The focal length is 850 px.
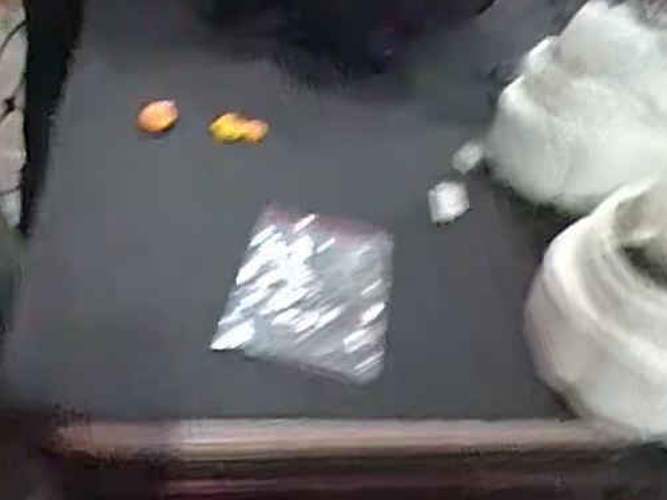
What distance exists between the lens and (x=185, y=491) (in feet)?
1.190

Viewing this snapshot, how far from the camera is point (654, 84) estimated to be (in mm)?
450

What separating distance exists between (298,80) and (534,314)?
0.468 m

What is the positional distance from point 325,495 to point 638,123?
25.2 cm

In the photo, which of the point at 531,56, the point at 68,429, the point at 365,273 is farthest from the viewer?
the point at 531,56

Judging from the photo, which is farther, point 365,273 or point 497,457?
point 365,273

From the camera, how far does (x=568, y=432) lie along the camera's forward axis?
38.2 cm

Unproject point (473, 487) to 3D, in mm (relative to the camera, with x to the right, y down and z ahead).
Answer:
(64, 108, 393)

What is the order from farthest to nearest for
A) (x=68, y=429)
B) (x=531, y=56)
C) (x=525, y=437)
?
(x=531, y=56), (x=525, y=437), (x=68, y=429)

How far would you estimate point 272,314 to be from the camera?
409mm

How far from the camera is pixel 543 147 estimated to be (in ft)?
1.570

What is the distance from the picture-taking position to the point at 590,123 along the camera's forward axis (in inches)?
18.14

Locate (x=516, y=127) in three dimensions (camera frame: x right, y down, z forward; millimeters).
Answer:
(102, -68, 478)

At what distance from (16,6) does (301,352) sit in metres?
1.771

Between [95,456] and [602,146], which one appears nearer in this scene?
[95,456]

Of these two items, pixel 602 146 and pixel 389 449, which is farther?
pixel 602 146

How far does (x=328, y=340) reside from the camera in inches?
15.58

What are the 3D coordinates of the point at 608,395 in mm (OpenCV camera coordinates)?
(117, 62, 371)

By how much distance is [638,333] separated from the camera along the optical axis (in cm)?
35.2

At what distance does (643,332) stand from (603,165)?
0.148 meters

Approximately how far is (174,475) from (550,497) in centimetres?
17.6

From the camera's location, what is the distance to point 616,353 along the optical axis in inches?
14.14

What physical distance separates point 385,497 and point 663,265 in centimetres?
15.7
